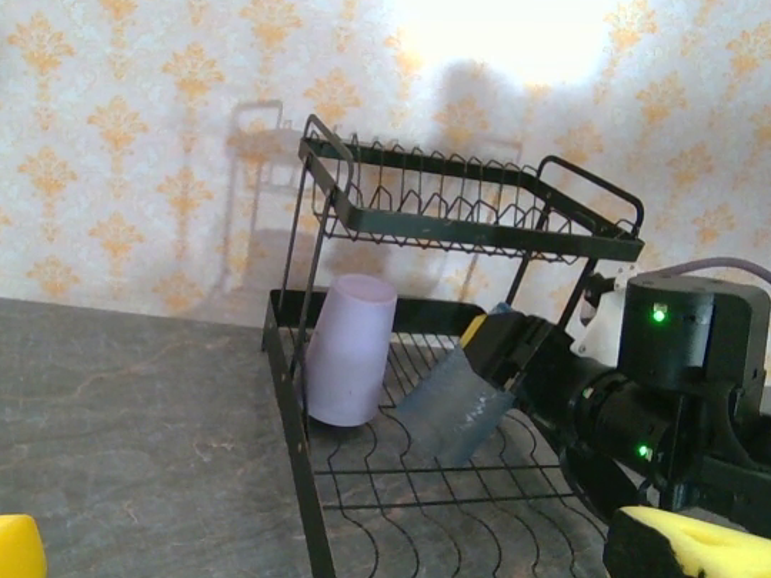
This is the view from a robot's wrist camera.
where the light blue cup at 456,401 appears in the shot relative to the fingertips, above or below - above
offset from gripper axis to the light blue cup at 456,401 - 10 cm to the right, 16 cm down
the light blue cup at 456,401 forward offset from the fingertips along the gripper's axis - 30 cm
